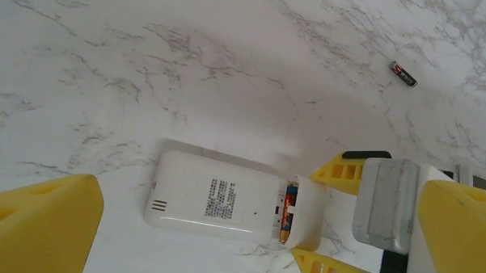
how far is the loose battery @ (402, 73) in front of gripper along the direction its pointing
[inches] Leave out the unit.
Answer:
10.9
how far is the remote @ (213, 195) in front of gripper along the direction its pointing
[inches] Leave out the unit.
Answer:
3.6
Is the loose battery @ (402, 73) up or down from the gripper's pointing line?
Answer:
down
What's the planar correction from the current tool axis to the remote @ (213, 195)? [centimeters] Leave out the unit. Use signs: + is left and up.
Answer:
3.4, -10.0
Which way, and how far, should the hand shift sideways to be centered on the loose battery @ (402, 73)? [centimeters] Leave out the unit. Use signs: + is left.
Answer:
-16.7
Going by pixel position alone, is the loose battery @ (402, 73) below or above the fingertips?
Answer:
above
